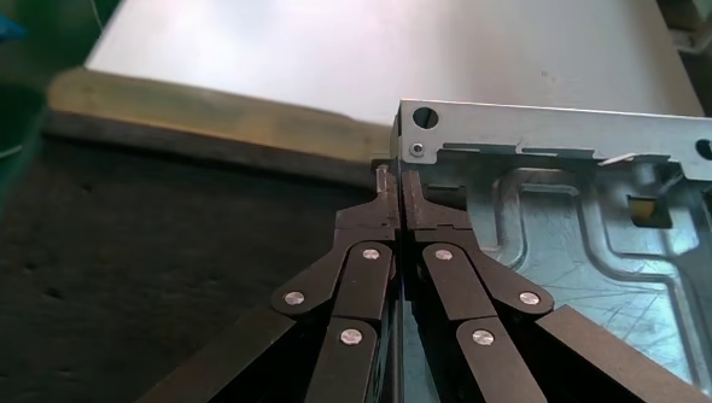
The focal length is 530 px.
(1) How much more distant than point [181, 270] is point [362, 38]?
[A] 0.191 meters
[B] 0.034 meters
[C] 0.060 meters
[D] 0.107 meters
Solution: A
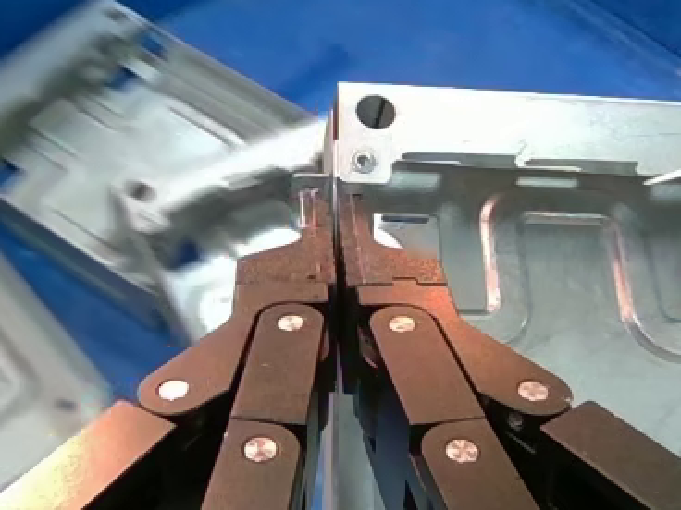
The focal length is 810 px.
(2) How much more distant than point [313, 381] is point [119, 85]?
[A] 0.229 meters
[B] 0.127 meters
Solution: A
